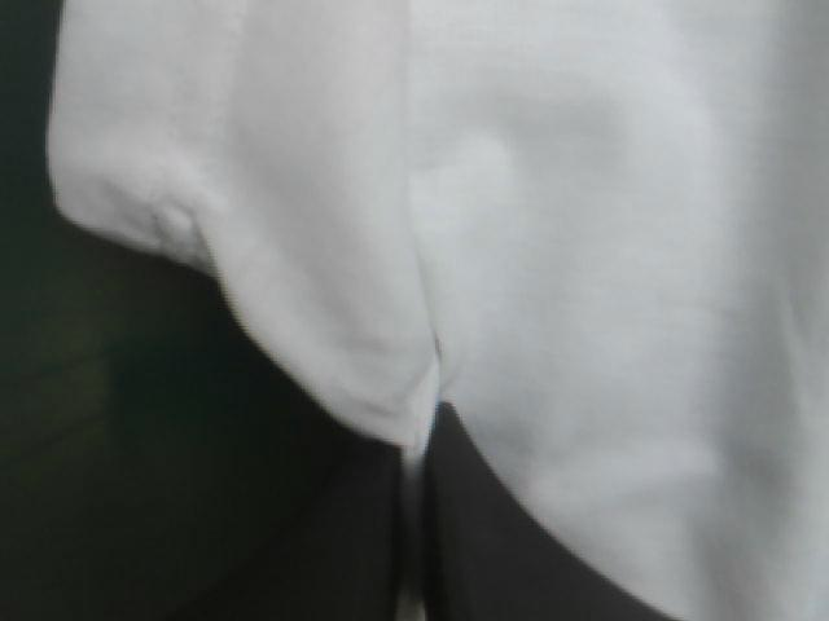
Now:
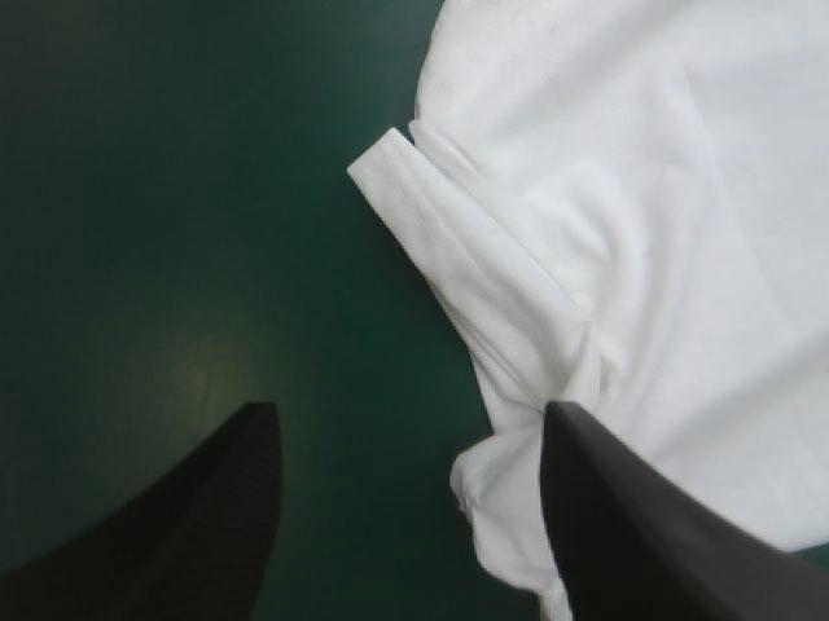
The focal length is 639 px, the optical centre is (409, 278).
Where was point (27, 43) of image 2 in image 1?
out of view
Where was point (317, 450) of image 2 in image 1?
out of view
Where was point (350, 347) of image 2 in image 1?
out of view
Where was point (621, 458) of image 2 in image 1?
on the gripper
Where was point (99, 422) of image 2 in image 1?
out of view
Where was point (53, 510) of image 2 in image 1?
out of view
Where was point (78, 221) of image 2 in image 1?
out of view
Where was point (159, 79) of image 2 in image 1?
out of view
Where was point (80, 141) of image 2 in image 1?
out of view
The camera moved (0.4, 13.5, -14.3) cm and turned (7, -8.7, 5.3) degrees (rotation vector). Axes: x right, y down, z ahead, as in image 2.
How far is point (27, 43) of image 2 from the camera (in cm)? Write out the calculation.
Match in image 1: out of view, so can't triangulate
Estimated depth ≈ 27.2 cm
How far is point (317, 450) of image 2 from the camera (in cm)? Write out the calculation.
Match in image 1: out of view, so can't triangulate
Estimated depth ≈ 27.2 cm
